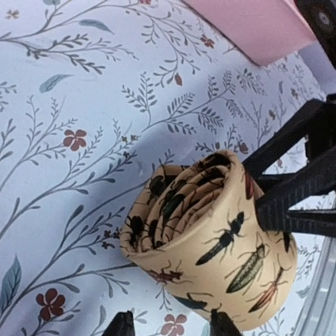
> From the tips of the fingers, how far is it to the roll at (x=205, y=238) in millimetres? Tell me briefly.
Distance from the fingertips to the roll at (x=205, y=238): 35 millimeters.
